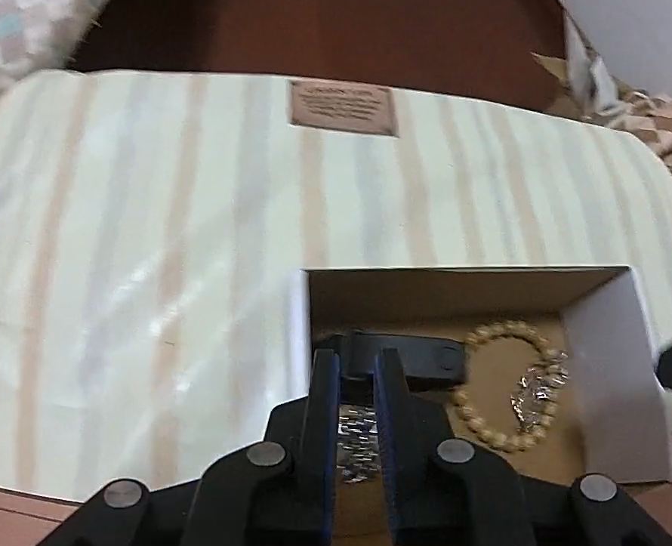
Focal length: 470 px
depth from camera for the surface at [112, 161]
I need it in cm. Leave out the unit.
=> 26.3
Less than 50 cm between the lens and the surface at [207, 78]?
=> Yep
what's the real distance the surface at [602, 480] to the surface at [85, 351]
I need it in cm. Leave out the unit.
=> 23.6
